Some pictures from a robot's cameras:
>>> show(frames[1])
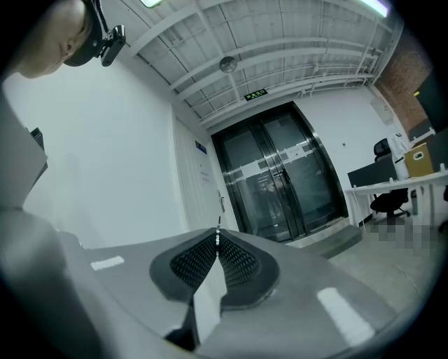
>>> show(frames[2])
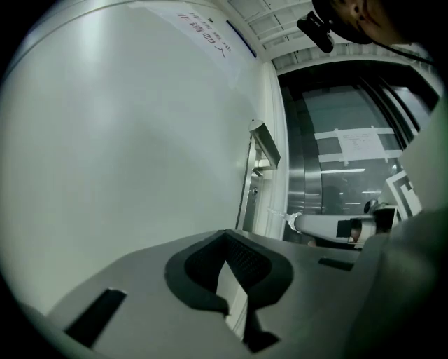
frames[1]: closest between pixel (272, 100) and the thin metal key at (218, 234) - The thin metal key at (218, 234).
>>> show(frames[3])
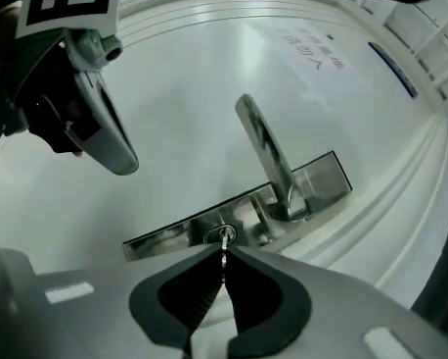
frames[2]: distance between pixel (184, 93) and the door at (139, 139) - 9.2 centimeters.
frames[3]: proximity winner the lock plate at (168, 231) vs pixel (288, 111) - The lock plate at (168, 231).
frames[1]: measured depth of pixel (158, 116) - 76.4 centimeters.
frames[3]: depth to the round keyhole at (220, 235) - 16.8 centimeters.
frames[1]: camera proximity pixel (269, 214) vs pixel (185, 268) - Pixel (185, 268).
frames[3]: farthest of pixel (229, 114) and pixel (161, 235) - Pixel (229, 114).
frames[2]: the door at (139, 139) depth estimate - 8.5 centimeters.
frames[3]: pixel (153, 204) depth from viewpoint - 18.7 centimeters.
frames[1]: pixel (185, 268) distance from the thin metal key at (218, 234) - 4.4 centimeters.
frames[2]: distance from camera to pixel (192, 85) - 12.7 centimeters.
